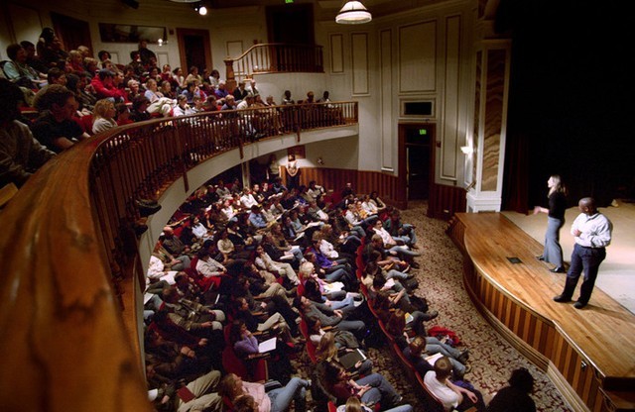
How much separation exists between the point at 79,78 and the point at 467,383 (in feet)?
21.4

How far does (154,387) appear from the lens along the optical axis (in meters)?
3.79

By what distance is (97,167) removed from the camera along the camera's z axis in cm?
221

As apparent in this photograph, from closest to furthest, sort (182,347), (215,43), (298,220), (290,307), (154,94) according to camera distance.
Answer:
(182,347) → (290,307) → (154,94) → (298,220) → (215,43)

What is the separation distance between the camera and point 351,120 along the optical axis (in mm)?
12938

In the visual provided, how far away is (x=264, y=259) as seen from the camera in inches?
262

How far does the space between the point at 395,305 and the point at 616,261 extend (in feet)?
11.6

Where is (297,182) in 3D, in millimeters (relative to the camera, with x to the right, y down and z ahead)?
(-742, -851, 14219)

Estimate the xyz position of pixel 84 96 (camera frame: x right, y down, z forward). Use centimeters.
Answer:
(-325, -153, 544)

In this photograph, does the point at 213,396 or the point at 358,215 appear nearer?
the point at 213,396

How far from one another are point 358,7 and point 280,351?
586 centimetres

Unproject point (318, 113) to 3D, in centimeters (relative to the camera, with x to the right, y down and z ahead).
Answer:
(4, -274, 1149)

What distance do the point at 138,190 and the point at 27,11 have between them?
7.03m

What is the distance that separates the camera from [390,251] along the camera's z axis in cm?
789

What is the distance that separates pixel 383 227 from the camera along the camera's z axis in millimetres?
8781

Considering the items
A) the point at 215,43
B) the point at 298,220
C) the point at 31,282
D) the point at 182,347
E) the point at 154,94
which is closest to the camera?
the point at 31,282

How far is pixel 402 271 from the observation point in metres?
7.47

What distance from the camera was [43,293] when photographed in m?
0.42

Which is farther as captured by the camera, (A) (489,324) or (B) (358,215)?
(B) (358,215)

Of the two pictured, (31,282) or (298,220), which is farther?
(298,220)

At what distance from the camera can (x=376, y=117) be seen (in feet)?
41.6

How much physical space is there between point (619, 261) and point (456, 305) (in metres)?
2.51

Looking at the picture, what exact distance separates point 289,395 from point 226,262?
10.0ft
